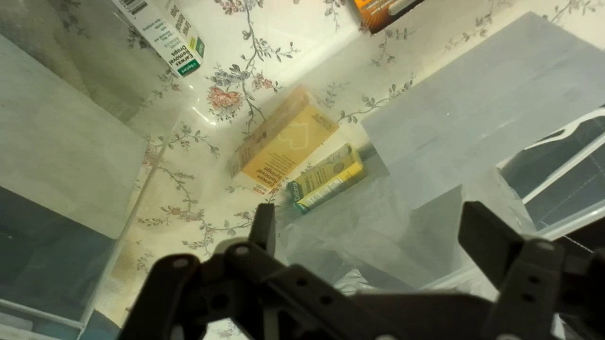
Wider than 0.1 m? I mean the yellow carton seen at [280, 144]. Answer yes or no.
No.
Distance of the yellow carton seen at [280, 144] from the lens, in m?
It's roughly 0.384 m from the lens.
